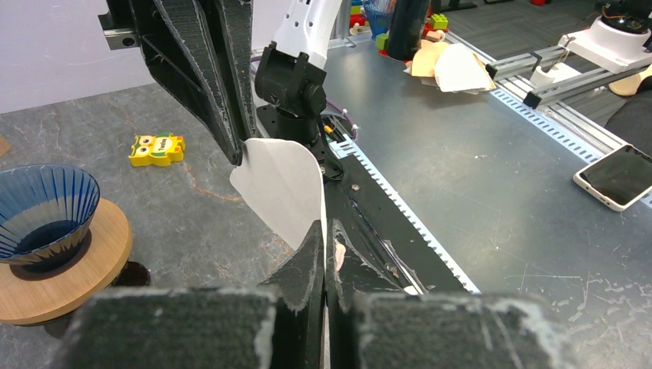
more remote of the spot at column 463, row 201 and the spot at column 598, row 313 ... spot at column 463, row 201
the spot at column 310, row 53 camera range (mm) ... 407
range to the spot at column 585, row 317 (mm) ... 375
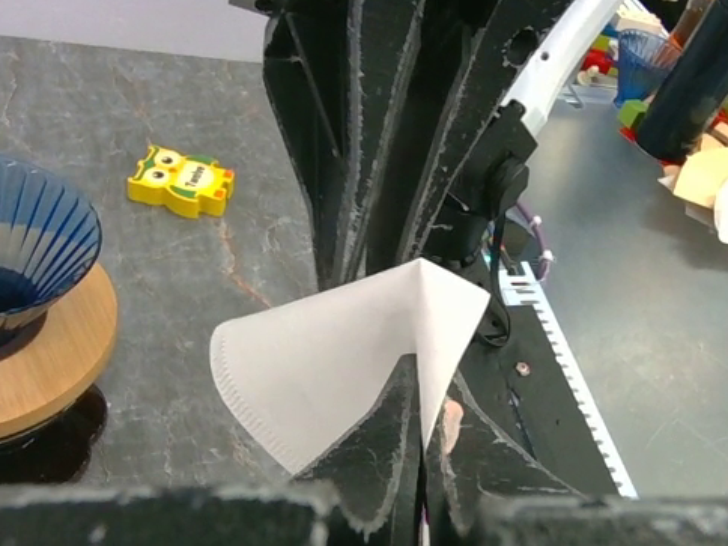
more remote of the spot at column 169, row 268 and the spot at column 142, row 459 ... spot at column 169, row 268
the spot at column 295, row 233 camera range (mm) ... 527
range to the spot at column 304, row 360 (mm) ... 170
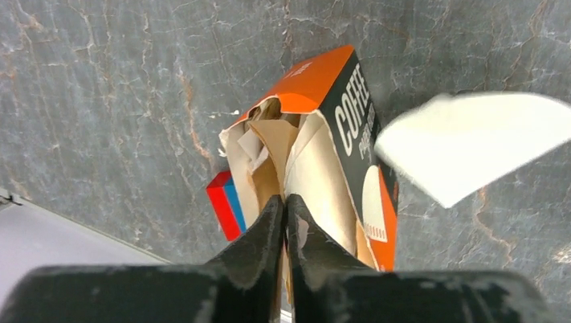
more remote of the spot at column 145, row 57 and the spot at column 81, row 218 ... spot at column 81, row 218
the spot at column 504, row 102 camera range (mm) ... 250
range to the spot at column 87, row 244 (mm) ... 511
